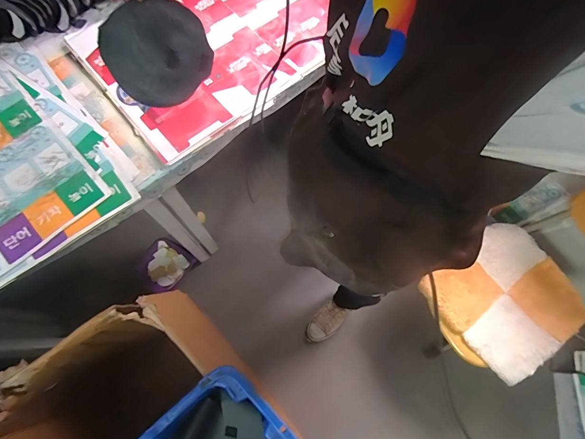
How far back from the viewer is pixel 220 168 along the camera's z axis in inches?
50.08

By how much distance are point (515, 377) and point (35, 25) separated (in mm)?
1651

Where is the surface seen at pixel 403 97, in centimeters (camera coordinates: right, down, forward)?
(9.6, -10.6, 28.9)

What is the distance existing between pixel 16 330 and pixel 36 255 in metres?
0.880

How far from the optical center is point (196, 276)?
1447 millimetres

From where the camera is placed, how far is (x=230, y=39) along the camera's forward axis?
0.910 meters

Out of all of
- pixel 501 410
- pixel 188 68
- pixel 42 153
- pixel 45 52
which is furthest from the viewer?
pixel 501 410

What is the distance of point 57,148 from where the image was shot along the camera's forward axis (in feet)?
2.608

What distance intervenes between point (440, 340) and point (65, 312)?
157.6cm

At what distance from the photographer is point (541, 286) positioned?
102.8cm

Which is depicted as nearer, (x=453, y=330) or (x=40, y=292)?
(x=453, y=330)

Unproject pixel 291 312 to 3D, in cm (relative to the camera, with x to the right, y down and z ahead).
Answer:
(-0.5, 39.8, 145.9)

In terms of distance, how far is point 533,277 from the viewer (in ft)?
3.431

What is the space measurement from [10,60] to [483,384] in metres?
1.933

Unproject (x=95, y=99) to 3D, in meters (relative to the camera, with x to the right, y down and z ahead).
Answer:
(-0.493, -0.301, 0.850)

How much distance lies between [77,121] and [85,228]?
0.287 meters

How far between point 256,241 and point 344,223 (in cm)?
103.8

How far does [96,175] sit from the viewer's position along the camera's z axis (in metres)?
0.760

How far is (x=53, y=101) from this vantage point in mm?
851

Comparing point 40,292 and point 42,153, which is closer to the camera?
point 42,153

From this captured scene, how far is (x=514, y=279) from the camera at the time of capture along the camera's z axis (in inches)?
41.33

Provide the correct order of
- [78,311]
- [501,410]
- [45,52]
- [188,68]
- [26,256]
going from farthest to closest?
1. [78,311]
2. [501,410]
3. [45,52]
4. [26,256]
5. [188,68]

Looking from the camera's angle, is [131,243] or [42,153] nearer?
[42,153]
